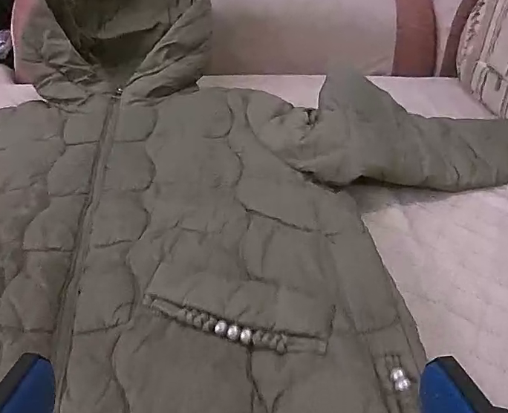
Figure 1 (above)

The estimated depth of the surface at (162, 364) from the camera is 287 millimeters.
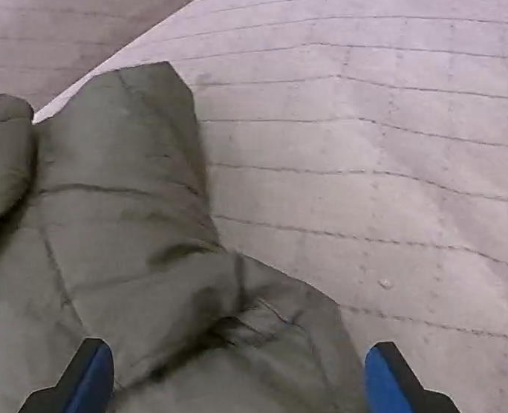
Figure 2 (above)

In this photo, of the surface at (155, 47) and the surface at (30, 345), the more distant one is the surface at (155, 47).
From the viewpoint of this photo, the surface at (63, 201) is 205 millimeters away.
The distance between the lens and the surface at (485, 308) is 166 millimeters.
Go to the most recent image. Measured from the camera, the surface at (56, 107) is 449 millimeters away.
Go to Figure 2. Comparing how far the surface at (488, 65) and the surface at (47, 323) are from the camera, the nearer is the surface at (47, 323).
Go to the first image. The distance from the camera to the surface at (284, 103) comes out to 616 millimeters.
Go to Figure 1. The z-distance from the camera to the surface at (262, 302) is 338 millimeters.
